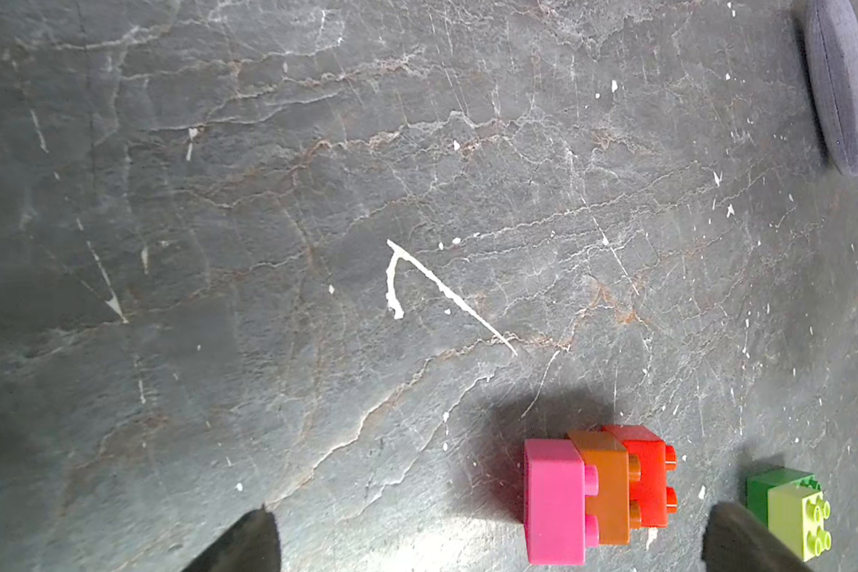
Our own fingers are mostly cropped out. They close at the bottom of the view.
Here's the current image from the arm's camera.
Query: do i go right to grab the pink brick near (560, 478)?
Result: Yes.
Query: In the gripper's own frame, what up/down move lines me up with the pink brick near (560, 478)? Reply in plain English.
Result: For the arm to point straight at the pink brick near (560, 478), its up/down shift in the gripper frame is 1.9 inches down.
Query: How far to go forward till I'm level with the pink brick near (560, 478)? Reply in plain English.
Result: The approach-axis offset between the TCP and the pink brick near (560, 478) is 2.2 inches.
